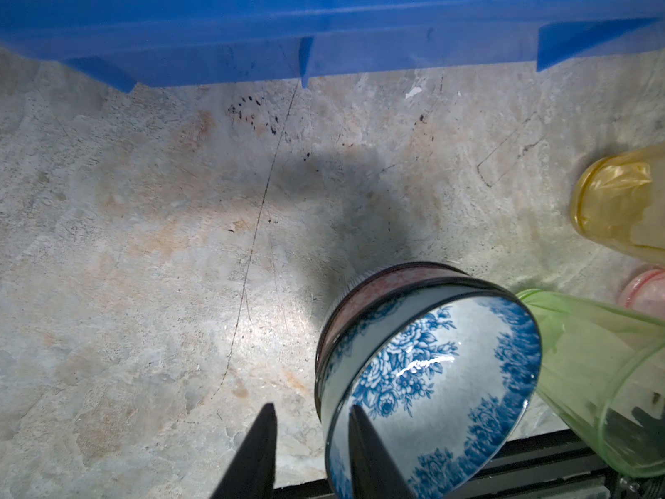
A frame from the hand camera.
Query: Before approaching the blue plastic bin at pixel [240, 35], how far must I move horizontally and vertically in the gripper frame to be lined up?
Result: To center the blue plastic bin at pixel [240, 35] on the tool axis, the gripper moves 0.8 inches to the left and 4.2 inches up.
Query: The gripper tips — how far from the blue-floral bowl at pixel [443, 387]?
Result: approx 4.6 inches
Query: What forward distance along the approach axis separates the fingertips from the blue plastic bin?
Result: 1.9 inches in the pointing direction.
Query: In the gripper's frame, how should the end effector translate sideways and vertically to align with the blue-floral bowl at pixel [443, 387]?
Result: To line the gripper up with the blue-floral bowl at pixel [443, 387] in its own frame, it should move 3.3 inches to the right and 2.3 inches down.
